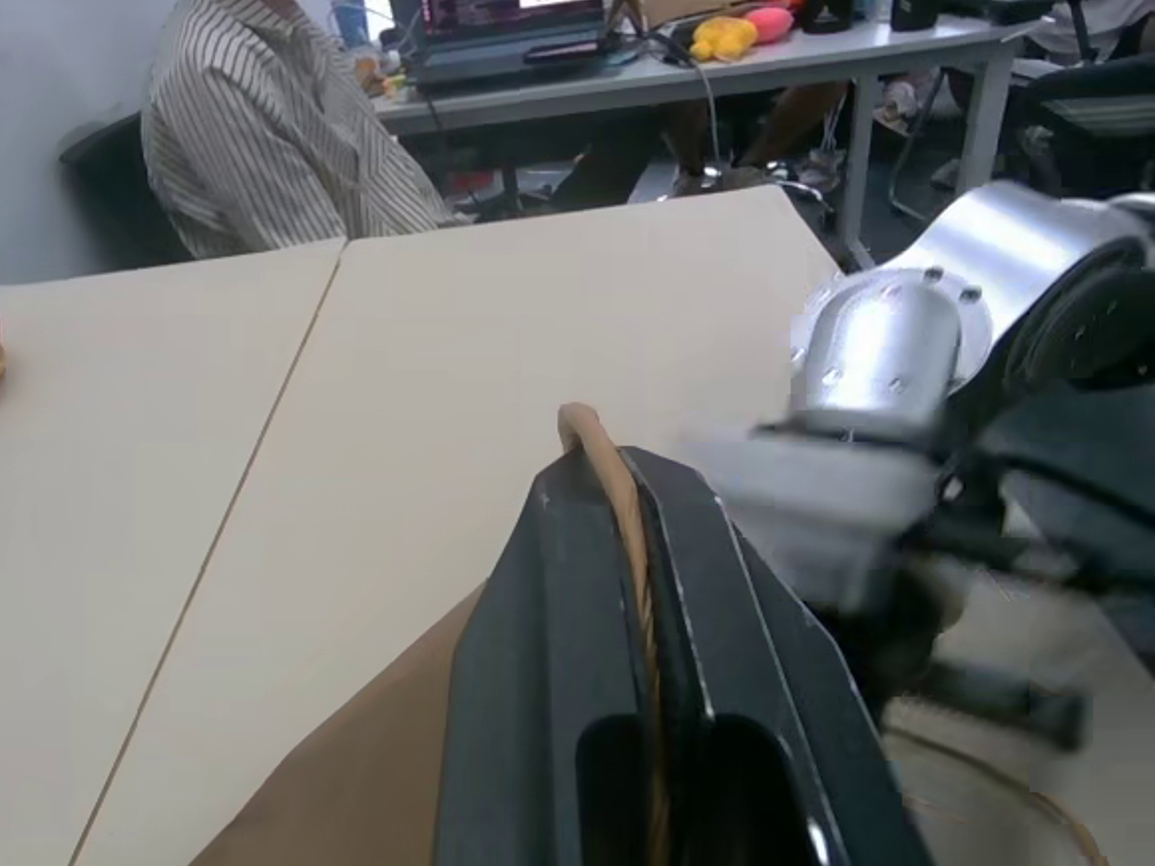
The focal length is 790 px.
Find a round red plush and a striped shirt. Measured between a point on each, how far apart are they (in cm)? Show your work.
Round red plush: pixel (773, 22), depth: about 114.5 cm
Striped shirt: pixel (269, 152), depth: about 87.8 cm
Difference across the image: about 71.2 cm
Depth difference = 114.5 - 87.8 = 26.7 cm
Straight-line distance = sqrt(difference across the image^2 + depth difference^2) = sqrt(71.2^2 + 26.7^2) = 76.0 cm
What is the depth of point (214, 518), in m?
0.435
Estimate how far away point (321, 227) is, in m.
0.930
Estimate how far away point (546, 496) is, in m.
0.077
